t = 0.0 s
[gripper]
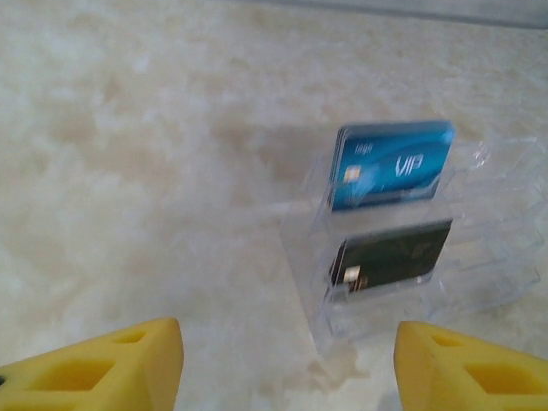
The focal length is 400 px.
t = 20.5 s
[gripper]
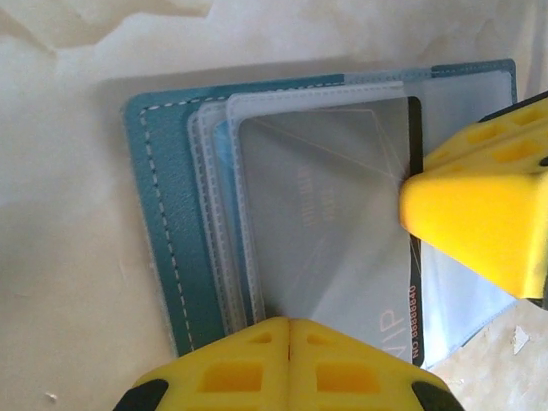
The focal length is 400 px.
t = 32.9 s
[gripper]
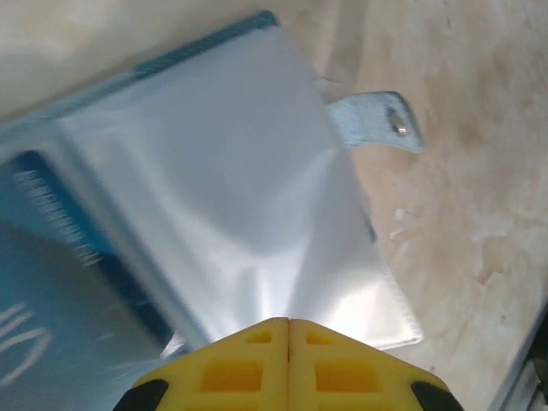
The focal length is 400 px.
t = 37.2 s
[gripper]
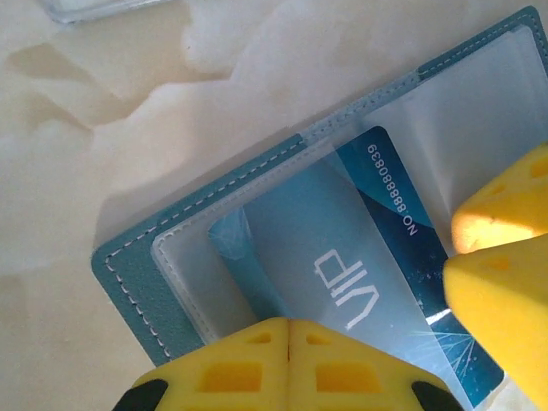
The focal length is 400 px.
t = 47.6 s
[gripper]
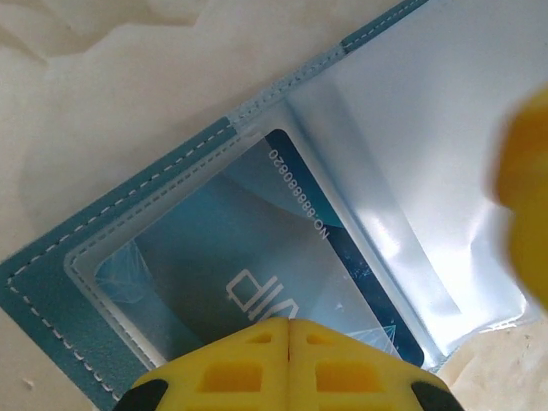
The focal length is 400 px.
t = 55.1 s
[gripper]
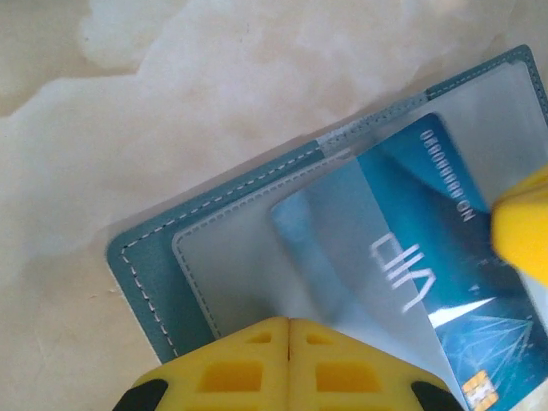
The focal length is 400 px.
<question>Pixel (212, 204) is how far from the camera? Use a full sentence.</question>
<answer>The distance from the camera to pixel (212, 204) comes out to 9.3 cm.</answer>
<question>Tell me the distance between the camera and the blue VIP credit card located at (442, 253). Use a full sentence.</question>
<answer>The distance from the camera to the blue VIP credit card located at (442, 253) comes out to 10.5 cm.</answer>
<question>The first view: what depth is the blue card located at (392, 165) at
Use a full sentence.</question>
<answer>The depth of the blue card located at (392, 165) is 25.2 cm.</answer>
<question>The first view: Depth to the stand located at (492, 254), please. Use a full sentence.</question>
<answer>The estimated depth of the stand located at (492, 254) from the camera is 36.1 cm.</answer>
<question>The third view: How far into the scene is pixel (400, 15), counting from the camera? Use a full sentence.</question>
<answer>In camera coordinates, pixel (400, 15) has a depth of 19.4 cm.</answer>
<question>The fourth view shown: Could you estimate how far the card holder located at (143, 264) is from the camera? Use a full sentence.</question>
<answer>Along the camera's viewing axis, the card holder located at (143, 264) is 9.0 cm out.</answer>
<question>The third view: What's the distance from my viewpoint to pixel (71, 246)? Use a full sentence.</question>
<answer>Pixel (71, 246) appears at a camera distance of 9.8 cm.</answer>
